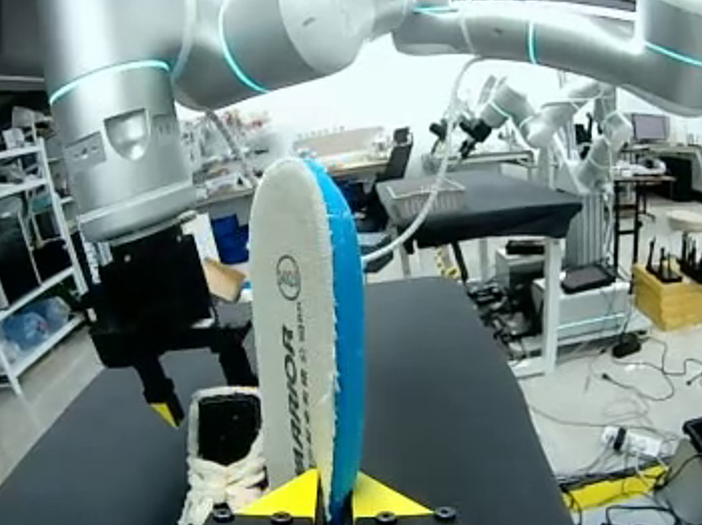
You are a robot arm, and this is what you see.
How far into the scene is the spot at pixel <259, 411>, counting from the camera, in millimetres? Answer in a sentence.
In camera coordinates, the spot at pixel <259, 411> has a depth of 316 millimetres.
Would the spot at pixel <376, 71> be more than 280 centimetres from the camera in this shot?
yep
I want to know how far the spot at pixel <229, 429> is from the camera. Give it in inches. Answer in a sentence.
From the viewpoint of this photo, the spot at pixel <229, 429> is 12.7 inches away.
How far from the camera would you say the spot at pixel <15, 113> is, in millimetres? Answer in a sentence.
The depth of the spot at pixel <15, 113> is 2777 millimetres.
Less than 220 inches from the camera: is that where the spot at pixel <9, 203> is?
yep
